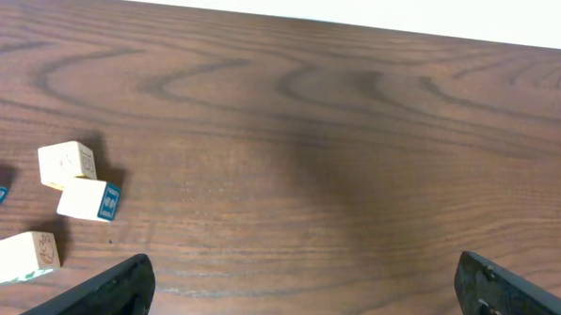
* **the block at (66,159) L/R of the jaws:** Left.
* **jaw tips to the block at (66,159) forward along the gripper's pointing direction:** 16 centimeters.
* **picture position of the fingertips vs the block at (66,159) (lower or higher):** Lower.
